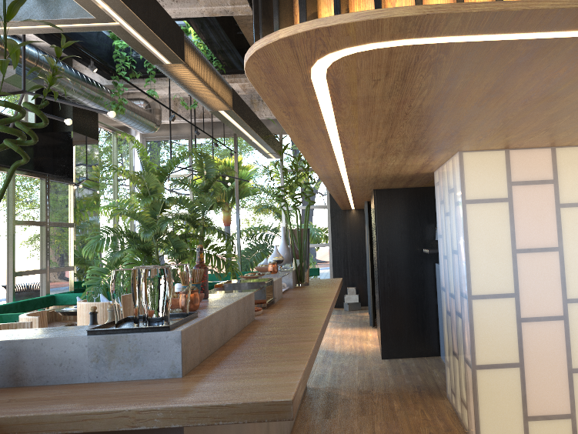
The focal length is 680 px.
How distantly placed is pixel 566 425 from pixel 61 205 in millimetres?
8351

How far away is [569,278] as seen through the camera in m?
4.51

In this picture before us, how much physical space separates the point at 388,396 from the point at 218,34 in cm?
482

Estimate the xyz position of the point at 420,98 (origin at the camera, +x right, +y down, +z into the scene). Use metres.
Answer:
(0.53, -0.48, 2.71)

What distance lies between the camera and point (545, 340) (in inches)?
178

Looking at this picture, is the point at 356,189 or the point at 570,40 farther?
the point at 356,189

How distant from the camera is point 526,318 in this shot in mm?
4539

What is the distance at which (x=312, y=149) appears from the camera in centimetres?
424

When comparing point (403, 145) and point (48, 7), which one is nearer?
point (48, 7)

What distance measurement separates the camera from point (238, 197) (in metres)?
14.8

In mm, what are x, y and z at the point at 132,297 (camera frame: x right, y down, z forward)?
(-523, 269, 2436)

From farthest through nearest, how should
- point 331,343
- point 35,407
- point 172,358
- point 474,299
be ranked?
point 331,343 → point 474,299 → point 172,358 → point 35,407

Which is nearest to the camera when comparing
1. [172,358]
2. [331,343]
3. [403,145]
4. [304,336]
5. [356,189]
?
[172,358]

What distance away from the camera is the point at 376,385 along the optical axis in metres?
6.79

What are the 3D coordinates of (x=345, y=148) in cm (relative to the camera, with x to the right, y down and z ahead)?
(35, -43, 422)

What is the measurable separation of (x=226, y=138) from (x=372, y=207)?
20.1 feet

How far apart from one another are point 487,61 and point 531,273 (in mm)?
2750

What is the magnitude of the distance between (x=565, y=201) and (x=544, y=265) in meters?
0.46

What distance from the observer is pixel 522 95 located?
270 cm

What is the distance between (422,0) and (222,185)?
43.5ft

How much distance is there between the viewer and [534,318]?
4534 millimetres

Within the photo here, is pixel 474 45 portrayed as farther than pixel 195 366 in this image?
No

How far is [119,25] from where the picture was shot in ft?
8.57
